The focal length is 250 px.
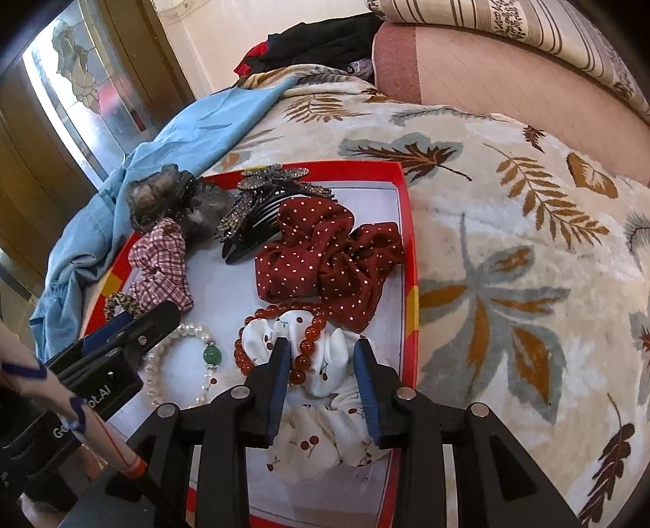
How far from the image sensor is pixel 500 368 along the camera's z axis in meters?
0.116

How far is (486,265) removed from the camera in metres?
0.153

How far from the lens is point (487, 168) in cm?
20.9

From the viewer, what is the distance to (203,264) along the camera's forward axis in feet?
0.631

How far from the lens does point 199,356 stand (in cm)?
14.7

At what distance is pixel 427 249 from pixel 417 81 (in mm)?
421

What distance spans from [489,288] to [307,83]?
54.0 cm

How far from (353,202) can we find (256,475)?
0.692ft

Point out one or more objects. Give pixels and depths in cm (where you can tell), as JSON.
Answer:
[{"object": "patterned sleeve", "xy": [45, 390]}, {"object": "leaf-print blanket", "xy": [508, 244], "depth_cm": 15.7}]

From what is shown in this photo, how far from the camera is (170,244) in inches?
5.99

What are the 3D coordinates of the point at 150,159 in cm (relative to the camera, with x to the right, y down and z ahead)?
(-31.9, -22.6, 34.5)

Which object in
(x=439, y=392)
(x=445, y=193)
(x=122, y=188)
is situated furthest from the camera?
(x=122, y=188)

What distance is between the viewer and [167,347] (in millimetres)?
154

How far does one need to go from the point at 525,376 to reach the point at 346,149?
0.284m

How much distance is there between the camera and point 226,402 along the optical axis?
0.070 m

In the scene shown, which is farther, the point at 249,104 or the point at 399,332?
the point at 249,104

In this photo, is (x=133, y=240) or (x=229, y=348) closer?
(x=229, y=348)

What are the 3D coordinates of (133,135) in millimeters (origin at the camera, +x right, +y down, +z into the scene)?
(-744, -580, 652)
